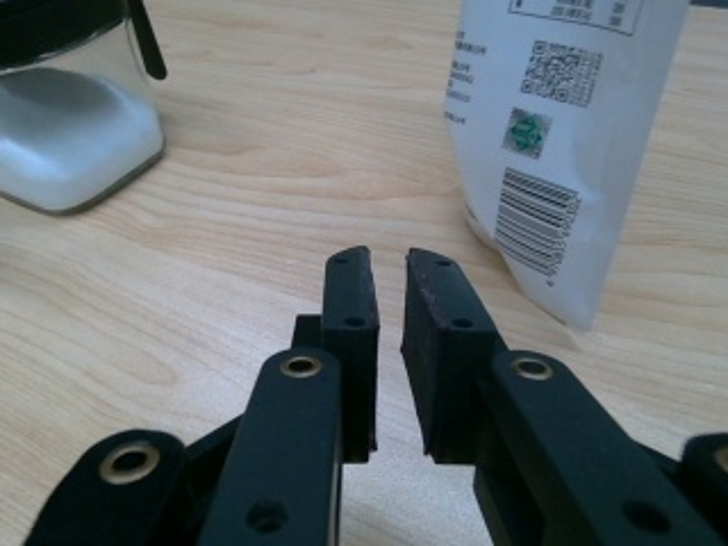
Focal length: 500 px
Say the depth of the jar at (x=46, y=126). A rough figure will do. Roughly 8 inches.
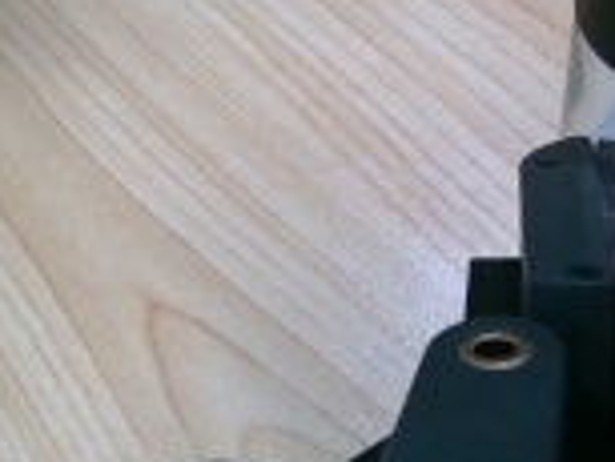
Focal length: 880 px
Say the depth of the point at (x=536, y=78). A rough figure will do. Roughly 8 inches.
